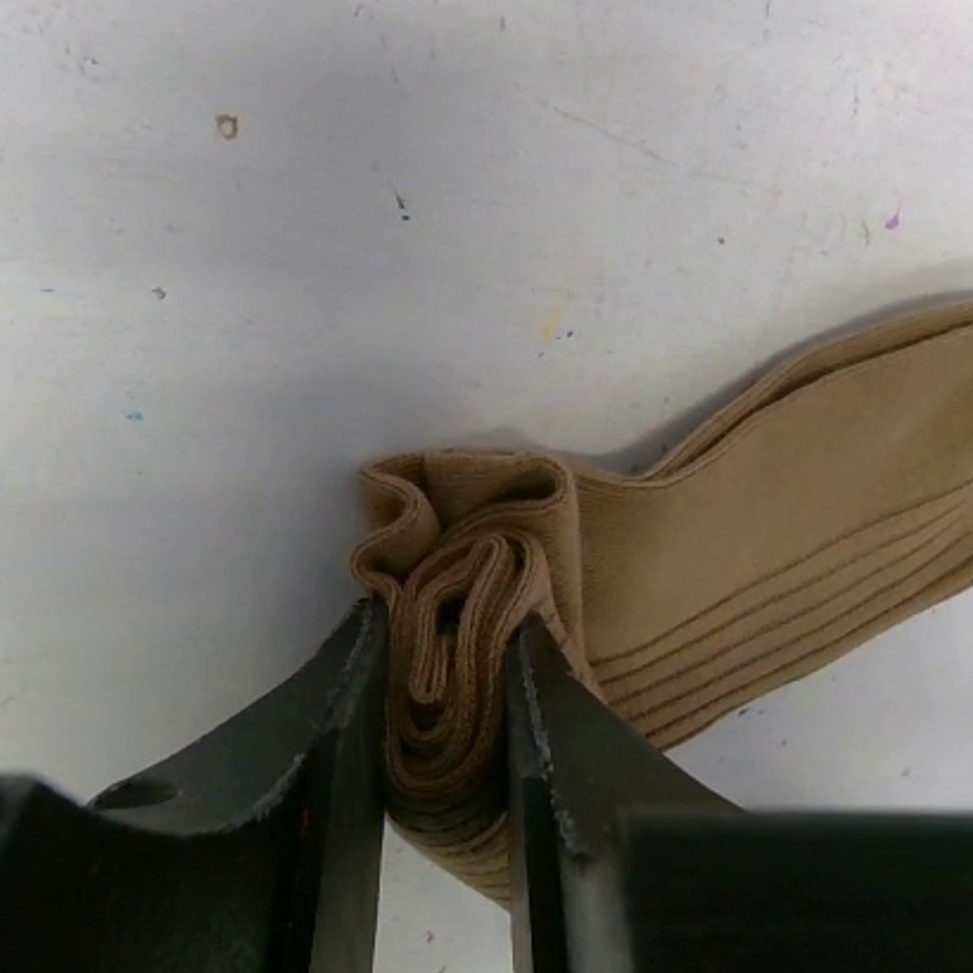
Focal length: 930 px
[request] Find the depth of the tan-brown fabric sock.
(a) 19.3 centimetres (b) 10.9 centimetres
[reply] a
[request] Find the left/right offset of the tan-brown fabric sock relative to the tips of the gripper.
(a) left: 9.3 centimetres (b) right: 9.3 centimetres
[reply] b
